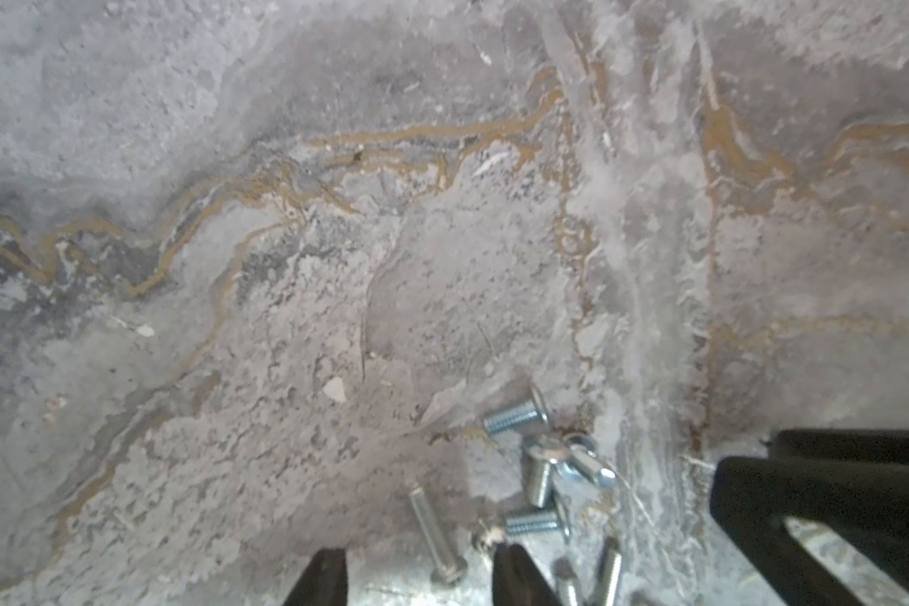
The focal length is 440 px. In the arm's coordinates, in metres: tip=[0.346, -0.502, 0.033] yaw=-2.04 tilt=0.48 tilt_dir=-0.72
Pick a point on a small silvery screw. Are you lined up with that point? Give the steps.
Small silvery screw: pixel (542, 520)
Going straight down, the gripper lands at: (412, 529)
Error right in the image ≈ 0.034 m
Error up in the image ≈ 0.000 m
Image right, in the arm's axes = (cos(yaw), sin(yaw)) = (cos(-2.04), sin(-2.04)) = (-0.452, -0.892)
Image up, in the arm's axes = (-sin(yaw), cos(yaw)) = (0.892, -0.452)
Move = error right · image right + error up · image up = 0.034 · (-0.452, -0.892) + 0.000 · (0.892, -0.452) = (-0.015, -0.030) m
New position = tip + move = (0.346, -0.502) + (-0.015, -0.030) = (0.331, -0.532) m
Distance to move = √((-0.015)² + (-0.030)²) = 0.034 m
Lined up (within 0.02 m)? 0.034 ≥ 0.02, so no
